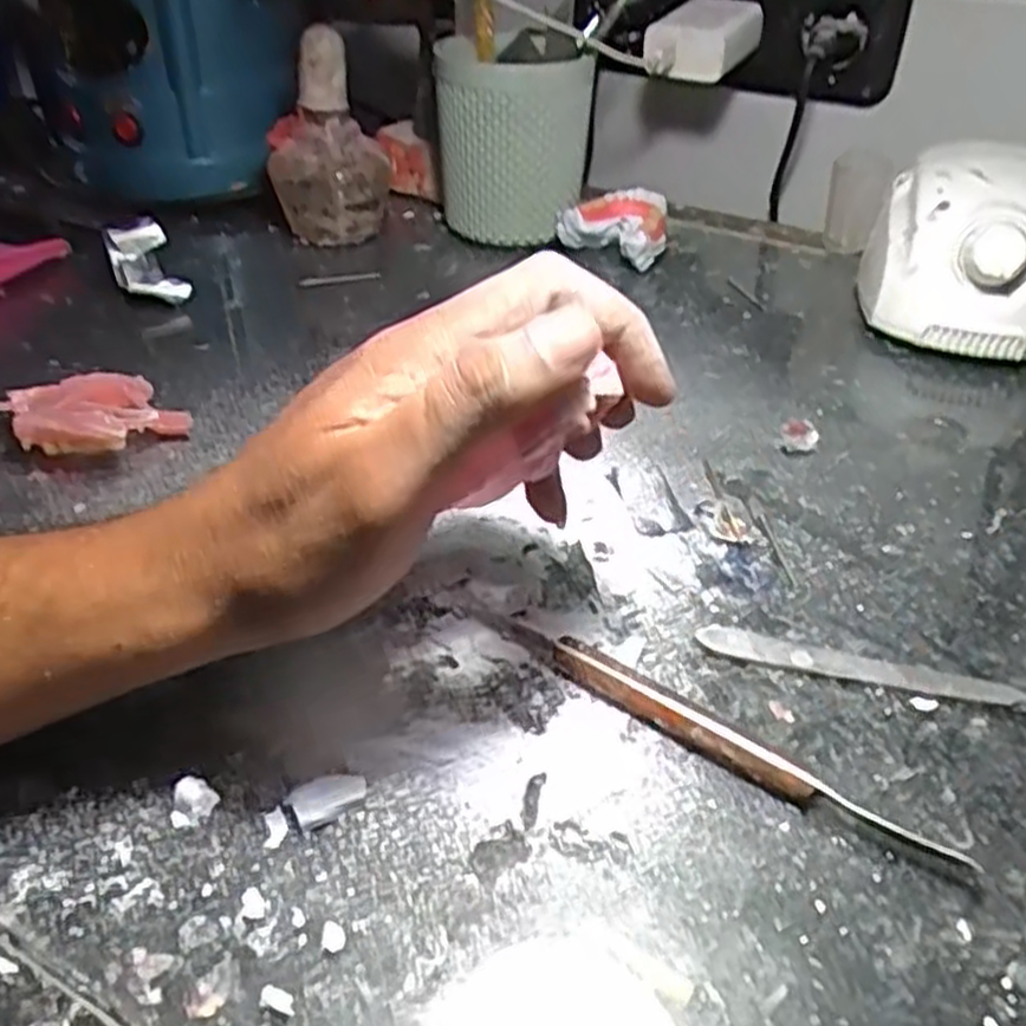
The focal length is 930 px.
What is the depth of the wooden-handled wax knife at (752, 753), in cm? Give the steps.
Edge pixels: (508, 616), (956, 864)
Actual size across the line of sight ≈ 15.5 cm
Apparent size = √((956 − 508)² + (864 − 616)²) = 512 px
Distance = focal length × actual size ÷ apparent size = 930 × 15.5 ÷ 512 = 28.2 cm
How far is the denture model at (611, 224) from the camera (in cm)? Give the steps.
Edge pixels: (556, 229), (666, 229)
Actual size across the line of sight ≈ 6.9 cm
Apparent size = 666 − 556 = 110 px
Distance = focal length × actual size ÷ apparent size = 930 × 6.9 ÷ 110 = 58.3 cm
